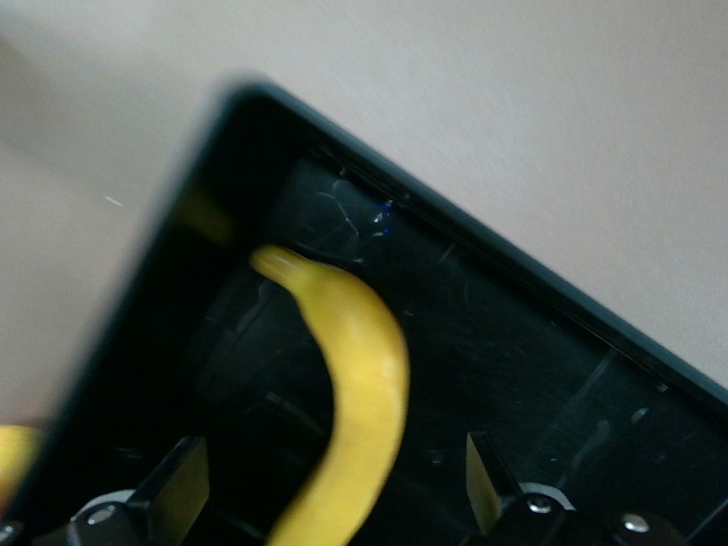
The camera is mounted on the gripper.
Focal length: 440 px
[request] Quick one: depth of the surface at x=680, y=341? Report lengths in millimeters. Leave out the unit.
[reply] 234
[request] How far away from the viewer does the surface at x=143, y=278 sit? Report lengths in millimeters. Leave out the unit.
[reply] 147
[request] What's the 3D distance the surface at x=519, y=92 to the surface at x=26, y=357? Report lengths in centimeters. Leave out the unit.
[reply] 31.7
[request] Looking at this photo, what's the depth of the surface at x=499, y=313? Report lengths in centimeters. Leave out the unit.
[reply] 23.8
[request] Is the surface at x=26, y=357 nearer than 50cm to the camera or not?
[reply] yes
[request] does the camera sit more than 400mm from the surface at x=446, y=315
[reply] no
